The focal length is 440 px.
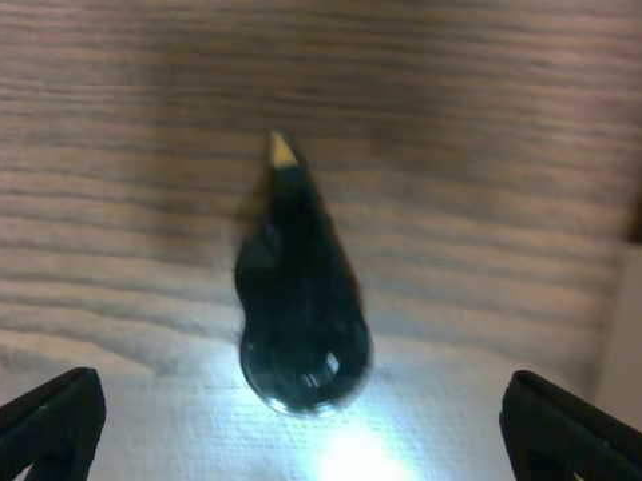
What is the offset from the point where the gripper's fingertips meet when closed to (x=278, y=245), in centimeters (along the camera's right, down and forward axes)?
(-0.8, -3.2, 5.0)

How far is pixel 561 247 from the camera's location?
166 mm

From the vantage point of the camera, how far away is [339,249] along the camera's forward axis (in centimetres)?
16.2

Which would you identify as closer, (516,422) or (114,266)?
(516,422)

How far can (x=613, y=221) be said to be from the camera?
0.165m

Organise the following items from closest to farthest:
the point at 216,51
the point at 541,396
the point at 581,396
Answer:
the point at 541,396
the point at 216,51
the point at 581,396

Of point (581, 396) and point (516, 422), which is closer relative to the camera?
point (516, 422)

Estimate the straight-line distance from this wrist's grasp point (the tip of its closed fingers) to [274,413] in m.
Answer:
0.082

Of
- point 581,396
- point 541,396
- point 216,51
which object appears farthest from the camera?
point 581,396

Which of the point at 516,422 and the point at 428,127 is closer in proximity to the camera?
the point at 516,422

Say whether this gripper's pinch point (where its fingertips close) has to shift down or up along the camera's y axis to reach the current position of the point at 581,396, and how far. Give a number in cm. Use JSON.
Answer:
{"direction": "down", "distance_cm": 2.7}

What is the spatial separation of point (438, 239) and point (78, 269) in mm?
135

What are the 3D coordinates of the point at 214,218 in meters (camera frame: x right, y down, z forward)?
(-0.039, -0.008, 0.159)

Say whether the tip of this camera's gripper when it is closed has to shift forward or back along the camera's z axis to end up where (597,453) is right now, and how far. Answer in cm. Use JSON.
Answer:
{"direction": "back", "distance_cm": 2.7}

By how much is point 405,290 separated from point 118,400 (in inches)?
4.71

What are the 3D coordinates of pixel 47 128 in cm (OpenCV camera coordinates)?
(-10.0, -4.1, 15.2)

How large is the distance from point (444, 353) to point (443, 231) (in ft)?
0.154

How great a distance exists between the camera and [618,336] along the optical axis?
0.532 ft

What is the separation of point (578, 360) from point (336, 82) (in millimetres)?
140

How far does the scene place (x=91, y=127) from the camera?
153 millimetres

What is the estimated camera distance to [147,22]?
15.0cm

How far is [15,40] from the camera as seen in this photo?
14.9cm

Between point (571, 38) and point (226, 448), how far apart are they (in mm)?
200

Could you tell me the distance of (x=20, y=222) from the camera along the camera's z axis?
156 mm

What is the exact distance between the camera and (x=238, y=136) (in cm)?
15.6

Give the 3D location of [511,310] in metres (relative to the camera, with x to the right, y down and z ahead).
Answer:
(0.072, 0.027, 0.168)

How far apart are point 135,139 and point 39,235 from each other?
2.04 inches
